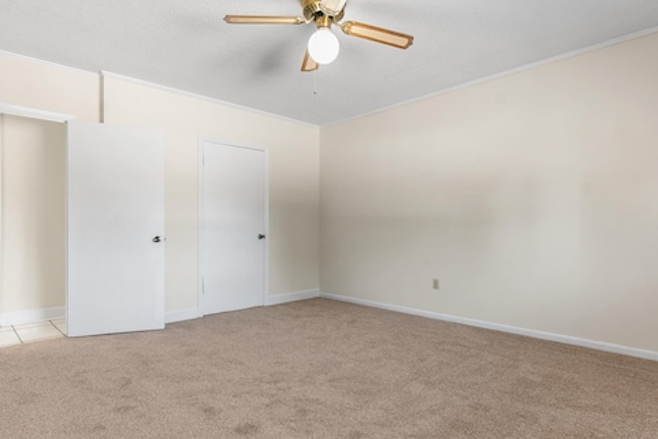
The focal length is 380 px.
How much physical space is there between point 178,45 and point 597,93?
142 inches

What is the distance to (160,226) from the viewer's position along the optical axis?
13.6ft

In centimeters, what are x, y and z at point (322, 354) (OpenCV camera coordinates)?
(-5, 113, 315)

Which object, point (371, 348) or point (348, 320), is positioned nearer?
point (371, 348)

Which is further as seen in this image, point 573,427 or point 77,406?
point 77,406

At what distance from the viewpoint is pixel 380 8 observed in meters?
2.72

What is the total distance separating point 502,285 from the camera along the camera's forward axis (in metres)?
3.77

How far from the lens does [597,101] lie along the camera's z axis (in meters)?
3.20

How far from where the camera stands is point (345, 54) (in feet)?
11.2

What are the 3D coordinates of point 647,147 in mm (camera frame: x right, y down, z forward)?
(2541, -576, 2923)

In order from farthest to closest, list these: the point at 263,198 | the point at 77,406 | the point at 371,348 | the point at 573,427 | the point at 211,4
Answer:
1. the point at 263,198
2. the point at 371,348
3. the point at 211,4
4. the point at 77,406
5. the point at 573,427

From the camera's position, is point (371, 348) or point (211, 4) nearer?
point (211, 4)

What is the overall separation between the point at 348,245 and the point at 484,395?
325 cm

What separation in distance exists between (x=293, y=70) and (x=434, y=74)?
1.42 meters

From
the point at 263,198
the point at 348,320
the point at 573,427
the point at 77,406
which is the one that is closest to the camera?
the point at 573,427

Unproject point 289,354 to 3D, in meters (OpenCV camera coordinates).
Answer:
(-0.32, 1.13, 3.17)

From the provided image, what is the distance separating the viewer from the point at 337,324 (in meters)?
4.12

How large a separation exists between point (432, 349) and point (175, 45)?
3416 mm

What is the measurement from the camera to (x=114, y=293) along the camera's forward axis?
389 centimetres

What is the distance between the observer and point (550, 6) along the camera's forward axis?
2.62 metres

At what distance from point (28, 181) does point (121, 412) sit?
3635 mm

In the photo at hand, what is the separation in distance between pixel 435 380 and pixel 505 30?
271cm

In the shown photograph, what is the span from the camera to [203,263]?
4.64m
